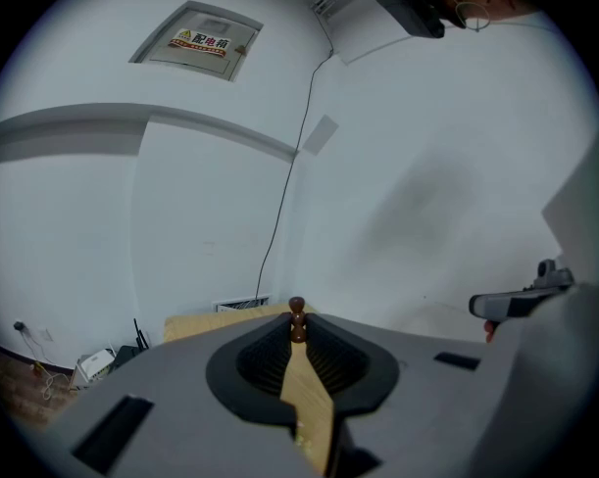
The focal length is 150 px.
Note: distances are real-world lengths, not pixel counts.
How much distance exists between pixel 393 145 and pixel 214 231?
0.765 m

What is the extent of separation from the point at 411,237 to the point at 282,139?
64.6 centimetres

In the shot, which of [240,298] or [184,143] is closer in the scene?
[184,143]

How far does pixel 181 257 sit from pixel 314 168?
2.431 ft

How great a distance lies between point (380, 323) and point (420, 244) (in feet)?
0.990

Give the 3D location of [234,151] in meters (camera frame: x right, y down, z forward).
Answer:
(-0.267, -0.366, 0.534)

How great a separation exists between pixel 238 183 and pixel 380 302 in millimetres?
716

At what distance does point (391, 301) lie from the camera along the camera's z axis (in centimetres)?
42.6

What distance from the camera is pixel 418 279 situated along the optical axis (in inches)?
14.58

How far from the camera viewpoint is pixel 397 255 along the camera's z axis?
0.426 m

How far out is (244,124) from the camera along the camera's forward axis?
48.4 centimetres

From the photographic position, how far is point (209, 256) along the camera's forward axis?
567 mm

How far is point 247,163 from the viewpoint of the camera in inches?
22.80

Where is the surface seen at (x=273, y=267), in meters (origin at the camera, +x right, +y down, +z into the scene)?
(-0.143, 0.157, 0.781)

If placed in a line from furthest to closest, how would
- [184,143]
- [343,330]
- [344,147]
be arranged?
[344,147] → [184,143] → [343,330]

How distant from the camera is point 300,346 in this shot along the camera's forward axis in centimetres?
43.7

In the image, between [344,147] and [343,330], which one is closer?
[343,330]

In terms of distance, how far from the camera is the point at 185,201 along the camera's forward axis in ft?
1.530

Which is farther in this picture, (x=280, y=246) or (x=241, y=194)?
(x=280, y=246)

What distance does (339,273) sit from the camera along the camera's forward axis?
0.596 metres

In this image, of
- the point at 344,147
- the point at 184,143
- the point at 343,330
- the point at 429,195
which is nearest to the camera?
the point at 343,330

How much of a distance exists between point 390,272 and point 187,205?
0.764 m

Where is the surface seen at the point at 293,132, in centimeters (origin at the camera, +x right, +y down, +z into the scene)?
(-2.7, -50.9, 62.0)
